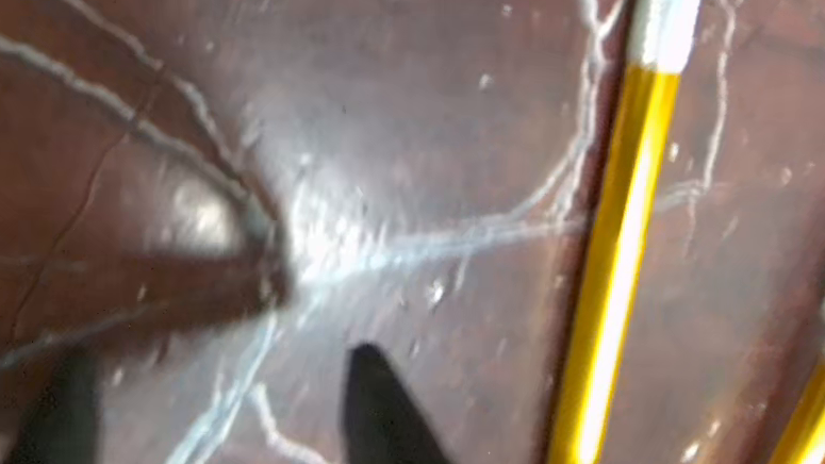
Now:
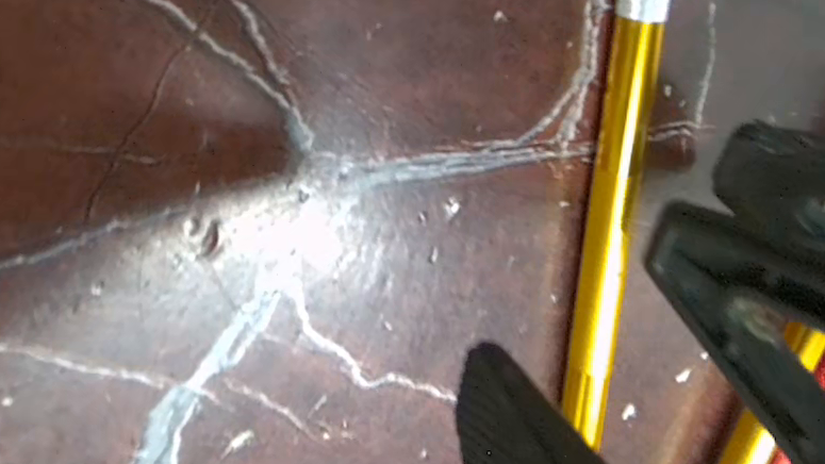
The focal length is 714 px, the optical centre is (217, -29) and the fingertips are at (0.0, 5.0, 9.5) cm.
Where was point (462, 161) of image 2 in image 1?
[446, 242]
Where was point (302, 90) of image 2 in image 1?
[261, 177]
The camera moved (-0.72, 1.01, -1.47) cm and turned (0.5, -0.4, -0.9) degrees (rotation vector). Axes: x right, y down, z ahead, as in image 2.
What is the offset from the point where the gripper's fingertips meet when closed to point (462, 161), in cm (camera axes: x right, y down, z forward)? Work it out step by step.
In image 1: (446, 242)
Lens distortion: small
Corrected for the turn = (446, 242) rotated by (-0.5, 0.4, 0.9) degrees = (448, 253)
Parallax in y = 253 - 161 = 92 px
Pixels from centre = 253 - (-29) = 282 px
Depth = (focal length · move down - pixels from centre · move ahead) / parallax = (714 · 1.01 - 282 · (-1.47)) / 92 = (721.14 - (-414.54)) / 92 = 1135.68 / 92 = 12.3 cm
Right of the camera ≈ 4.3 cm
Down from the camera ≈ 3.1 cm
From the fingertips = (right, down, depth) - fingertips = (4.3, 3.1, 12.3) - (0.0, 5.0, 9.5) = (4.3, -1.9, 2.8) cm
Would closing now pinch that exact spot? no
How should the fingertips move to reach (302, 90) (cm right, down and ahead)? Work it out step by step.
In image 1: (261, 177)
Lens distortion: small
Corrected for the turn = (261, 177) rotated by (-0.5, 0.4, 0.9) degrees = (263, 185)
Parallax in y = 185 - 90 = 95 px
Pixels from centre = 185 - (-29) = 214 px
Depth = (focal length · move down - pixels from centre · move ahead) / parallax = (714 · 1.01 - 214 · (-1.47)) / 95 = (721.14 - (-314.58)) / 95 = 1035.72 / 95 = 10.9 cm
Right of the camera = (x - centre x) · depth / focal length = (302 - 217) · 10.9 / 714 = 1.3 cm
Down from the camera = (y - centre y) · depth / focal length = (90 - (-29)) · 10.9 / 714 = 1.8 cm
From the fingertips = (right, down, depth) - fingertips = (1.3, 1.8, 10.9) - (0.0, 5.0, 9.5) = (1.3, -3.2, 1.4) cm
Would closing now pinch that exact spot? no
